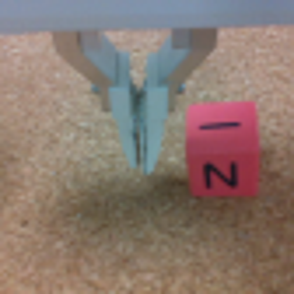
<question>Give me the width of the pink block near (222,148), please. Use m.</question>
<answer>0.032m.</answer>
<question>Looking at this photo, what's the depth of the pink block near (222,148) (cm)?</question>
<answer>17.4cm.</answer>
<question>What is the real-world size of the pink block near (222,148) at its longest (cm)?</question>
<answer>4.7cm.</answer>
